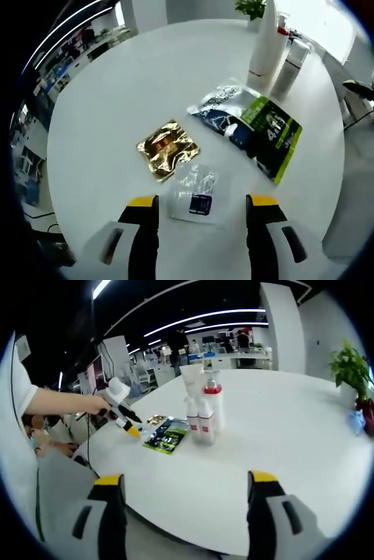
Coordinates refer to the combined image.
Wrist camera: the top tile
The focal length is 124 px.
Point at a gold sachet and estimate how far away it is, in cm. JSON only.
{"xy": [168, 150], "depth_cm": 14.9}
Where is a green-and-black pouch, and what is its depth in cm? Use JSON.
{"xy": [248, 126], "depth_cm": 15.7}
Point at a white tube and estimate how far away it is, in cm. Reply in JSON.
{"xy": [264, 47], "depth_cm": 12.0}
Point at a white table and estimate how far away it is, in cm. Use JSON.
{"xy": [105, 99], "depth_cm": 20.2}
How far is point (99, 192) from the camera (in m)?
0.123
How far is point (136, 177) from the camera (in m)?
0.134
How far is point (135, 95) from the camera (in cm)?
19.7
